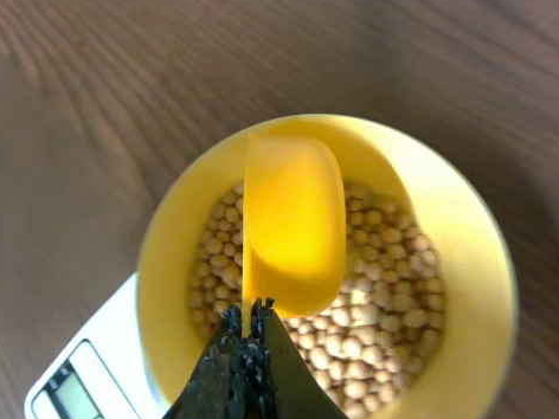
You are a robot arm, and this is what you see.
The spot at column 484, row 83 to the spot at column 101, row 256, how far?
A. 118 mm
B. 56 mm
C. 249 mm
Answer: C. 249 mm
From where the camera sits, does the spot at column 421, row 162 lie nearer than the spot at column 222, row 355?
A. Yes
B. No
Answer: B. No
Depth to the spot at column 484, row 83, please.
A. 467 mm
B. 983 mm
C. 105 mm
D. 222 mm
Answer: D. 222 mm
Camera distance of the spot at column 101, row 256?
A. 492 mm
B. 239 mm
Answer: B. 239 mm
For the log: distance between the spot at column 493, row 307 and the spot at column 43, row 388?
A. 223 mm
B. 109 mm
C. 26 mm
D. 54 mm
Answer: A. 223 mm
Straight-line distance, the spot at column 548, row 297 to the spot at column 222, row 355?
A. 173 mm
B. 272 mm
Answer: A. 173 mm
